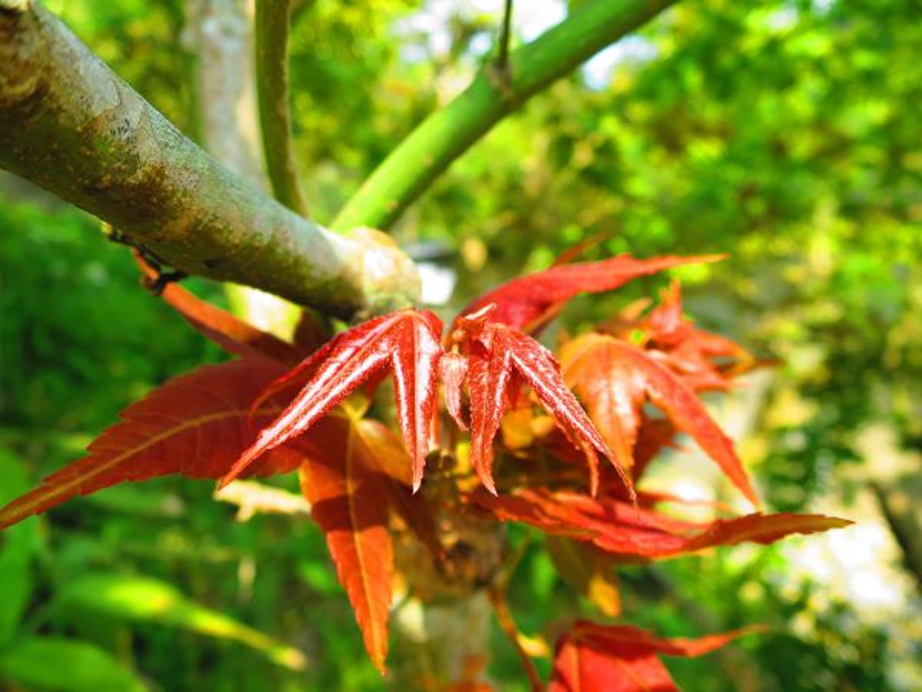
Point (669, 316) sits 12.3 centimeters from the camera.
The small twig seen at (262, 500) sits 14.9 centimeters from the camera.
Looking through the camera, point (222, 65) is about 20.1 centimeters away.
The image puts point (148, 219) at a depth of 8.3 centimeters.
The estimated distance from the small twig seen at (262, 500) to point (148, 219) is 7.6 centimeters.
